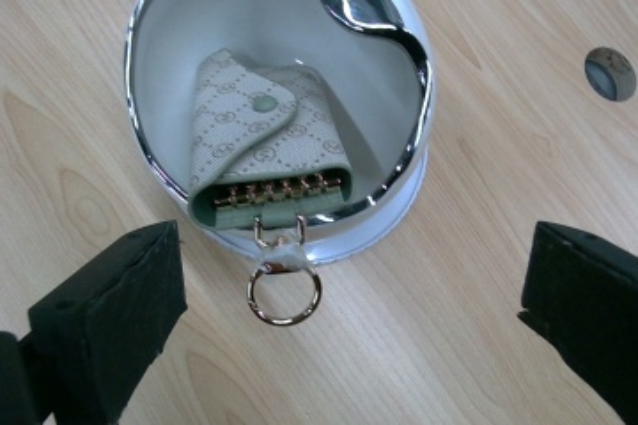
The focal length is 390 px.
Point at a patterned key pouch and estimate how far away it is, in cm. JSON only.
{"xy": [270, 172], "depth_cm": 14.1}
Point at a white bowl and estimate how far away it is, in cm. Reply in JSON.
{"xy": [293, 30], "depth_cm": 19.8}
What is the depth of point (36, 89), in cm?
22.3
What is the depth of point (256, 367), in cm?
21.5
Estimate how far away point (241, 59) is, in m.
0.20
